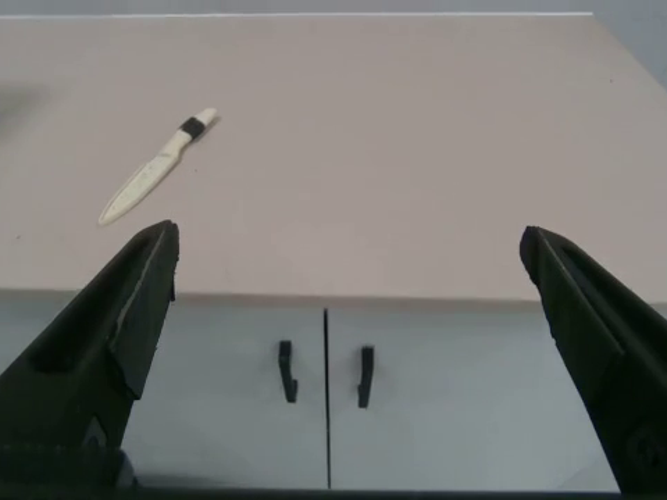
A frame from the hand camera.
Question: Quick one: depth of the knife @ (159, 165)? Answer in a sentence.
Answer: The knife @ (159, 165) is at a depth of 47.4 cm.

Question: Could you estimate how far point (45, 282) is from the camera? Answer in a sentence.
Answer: Point (45, 282) has a depth from the camera of 38.2 cm.

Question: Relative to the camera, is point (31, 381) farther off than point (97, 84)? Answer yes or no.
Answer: no

